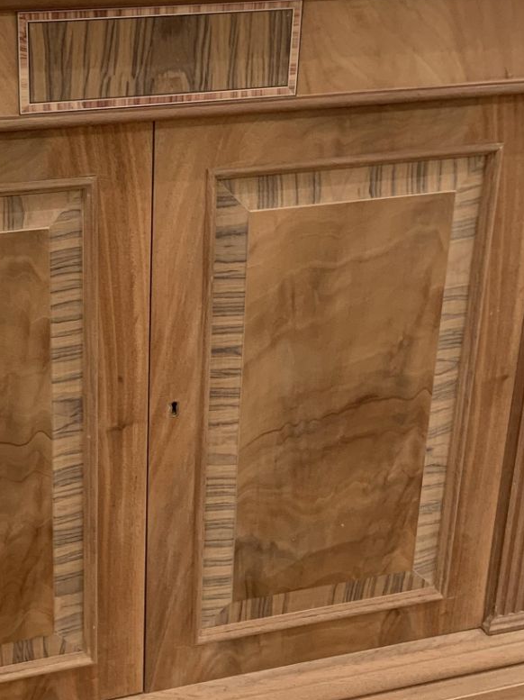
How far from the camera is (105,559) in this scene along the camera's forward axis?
138cm

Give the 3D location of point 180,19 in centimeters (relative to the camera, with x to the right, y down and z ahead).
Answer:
(-8, -31, 119)

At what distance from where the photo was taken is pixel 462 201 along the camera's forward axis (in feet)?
4.60

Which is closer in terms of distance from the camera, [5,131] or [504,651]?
[5,131]

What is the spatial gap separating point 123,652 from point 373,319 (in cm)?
46

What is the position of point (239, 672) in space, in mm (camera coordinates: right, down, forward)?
(-27, 378, 1512)

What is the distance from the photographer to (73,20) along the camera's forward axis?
3.76ft

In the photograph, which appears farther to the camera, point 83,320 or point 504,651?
point 504,651

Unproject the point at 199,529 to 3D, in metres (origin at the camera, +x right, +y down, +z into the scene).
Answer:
(-0.07, 0.20, 1.42)

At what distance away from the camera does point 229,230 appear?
1295 millimetres

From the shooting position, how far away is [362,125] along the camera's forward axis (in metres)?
1.32

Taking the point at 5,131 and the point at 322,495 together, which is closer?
the point at 5,131

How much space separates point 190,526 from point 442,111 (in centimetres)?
52

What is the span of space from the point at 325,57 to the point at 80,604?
0.64 metres

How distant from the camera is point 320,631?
153 centimetres

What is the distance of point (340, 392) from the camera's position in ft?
4.66

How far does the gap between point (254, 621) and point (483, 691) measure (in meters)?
0.31

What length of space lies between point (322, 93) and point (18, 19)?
317 mm

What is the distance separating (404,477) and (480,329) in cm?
19

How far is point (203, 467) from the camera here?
139 centimetres

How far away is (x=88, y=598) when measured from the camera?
139 centimetres
